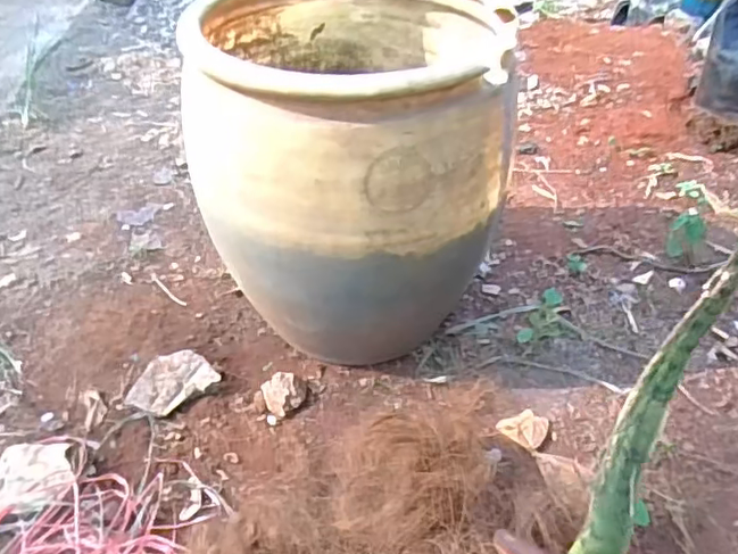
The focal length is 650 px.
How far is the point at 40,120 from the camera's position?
174.3 centimetres

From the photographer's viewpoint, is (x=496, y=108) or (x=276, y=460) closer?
(x=496, y=108)

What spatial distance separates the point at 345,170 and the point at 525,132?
1.04 metres

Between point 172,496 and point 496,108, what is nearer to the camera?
point 496,108

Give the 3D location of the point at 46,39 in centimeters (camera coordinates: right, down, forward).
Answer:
(-108.7, -79.8, 215.6)

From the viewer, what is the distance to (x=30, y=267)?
123.5cm

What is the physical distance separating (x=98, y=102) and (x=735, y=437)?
175.3cm

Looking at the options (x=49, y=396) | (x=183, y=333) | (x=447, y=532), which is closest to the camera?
(x=447, y=532)

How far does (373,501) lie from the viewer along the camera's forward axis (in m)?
0.70

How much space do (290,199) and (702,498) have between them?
66.5cm

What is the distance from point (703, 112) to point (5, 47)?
6.793 ft

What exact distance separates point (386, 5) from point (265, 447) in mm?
706

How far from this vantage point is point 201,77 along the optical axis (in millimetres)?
760

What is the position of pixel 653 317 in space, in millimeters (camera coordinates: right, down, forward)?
(494, 72, 1139)

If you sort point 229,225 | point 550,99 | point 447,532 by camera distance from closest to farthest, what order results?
point 447,532
point 229,225
point 550,99

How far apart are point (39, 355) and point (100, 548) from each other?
0.41 metres

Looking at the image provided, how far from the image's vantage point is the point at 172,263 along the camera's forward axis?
4.103 ft

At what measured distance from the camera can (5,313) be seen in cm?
113.6

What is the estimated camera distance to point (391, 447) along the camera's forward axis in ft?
2.48

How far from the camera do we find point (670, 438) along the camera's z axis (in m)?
0.96

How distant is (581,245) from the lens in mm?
1271

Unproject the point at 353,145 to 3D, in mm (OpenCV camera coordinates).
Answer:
(-18, -142, 699)

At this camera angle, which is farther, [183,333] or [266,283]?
[183,333]
